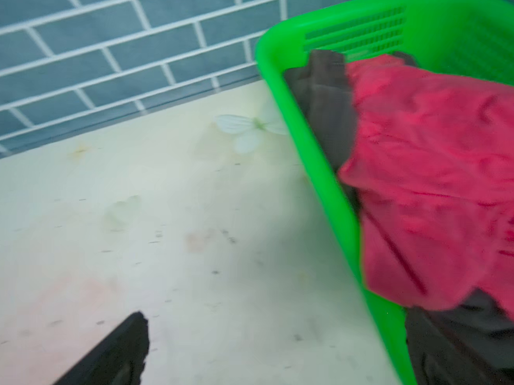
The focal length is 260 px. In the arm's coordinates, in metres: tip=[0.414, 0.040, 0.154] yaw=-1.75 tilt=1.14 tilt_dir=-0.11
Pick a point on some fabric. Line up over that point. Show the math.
Fabric: at (481, 175)
Going straight down, the gripper lands at: (294, 360)
Gap right in the image: about 0.142 m
Gap up in the image: about 0.093 m
Image right, in the arm's axes = (cos(yaw), sin(yaw)) = (cos(-1.75), sin(-1.75)) = (-0.178, -0.984)
Image up, in the arm's axes = (-sin(yaw), cos(yaw)) = (0.984, -0.178)
Move = gap right * image right + gap up * image up = 0.142 * (-0.178, -0.984) + 0.093 * (0.984, -0.178) = (0.066, -0.156) m
New position = tip + move = (0.414, 0.040) + (0.066, -0.156) = (0.480, -0.116) m
Distance to move = sqrt(0.066^2 + (-0.156)^2) = 0.169 m
Already lined up (within 0.02 m)? 0.169 >= 0.02, so no
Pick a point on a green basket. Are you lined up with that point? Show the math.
Green basket: at (465, 32)
Going straight down, the gripper lands at: (294, 360)
Gap right in the image: about 0.222 m
Gap up in the image: about 0.290 m
Image right, in the arm's axes = (cos(yaw), sin(yaw)) = (cos(-1.75), sin(-1.75)) = (-0.178, -0.984)
Image up, in the arm's axes = (-sin(yaw), cos(yaw)) = (0.984, -0.178)
Move = gap right * image right + gap up * image up = 0.222 * (-0.178, -0.984) + 0.290 * (0.984, -0.178) = (0.246, -0.270) m
New position = tip + move = (0.414, 0.040) + (0.246, -0.270) = (0.660, -0.230) m
Distance to move = sqrt(0.246^2 + (-0.270)^2) = 0.365 m
Lined up (within 0.02 m)? 0.365 >= 0.02, so no
